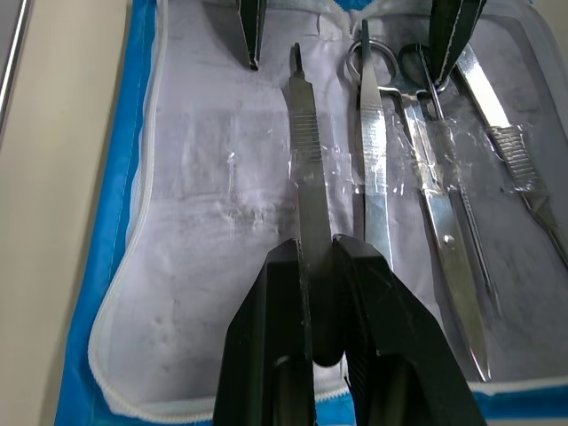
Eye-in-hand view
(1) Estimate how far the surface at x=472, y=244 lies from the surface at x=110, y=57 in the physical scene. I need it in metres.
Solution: 0.151 m.
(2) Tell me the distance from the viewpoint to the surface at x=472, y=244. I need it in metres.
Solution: 0.115 m.
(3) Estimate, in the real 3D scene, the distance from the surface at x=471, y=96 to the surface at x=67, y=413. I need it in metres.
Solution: 0.173 m.
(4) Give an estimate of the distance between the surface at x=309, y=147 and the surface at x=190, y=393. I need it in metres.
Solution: 0.086 m.
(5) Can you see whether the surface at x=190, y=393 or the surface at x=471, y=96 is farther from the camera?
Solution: The surface at x=471, y=96.
